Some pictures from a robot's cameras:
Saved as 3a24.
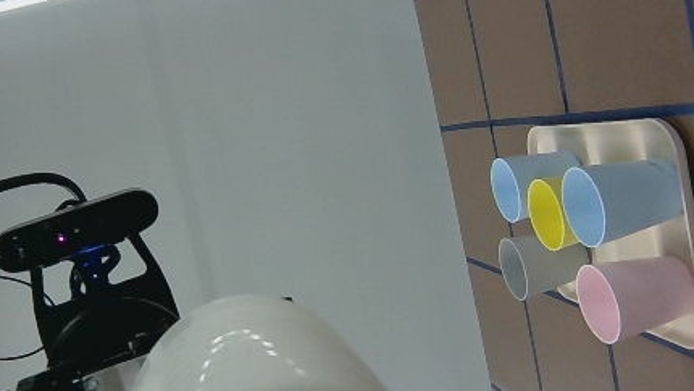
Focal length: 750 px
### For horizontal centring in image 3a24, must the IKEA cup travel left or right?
left

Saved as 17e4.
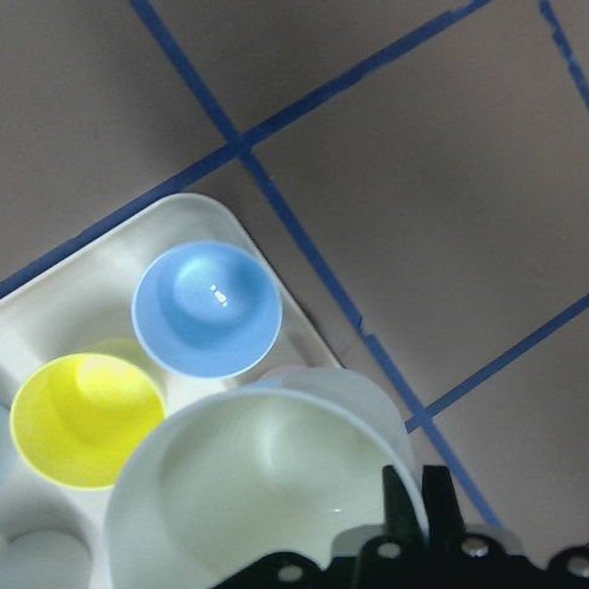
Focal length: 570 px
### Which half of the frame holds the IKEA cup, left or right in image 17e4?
left

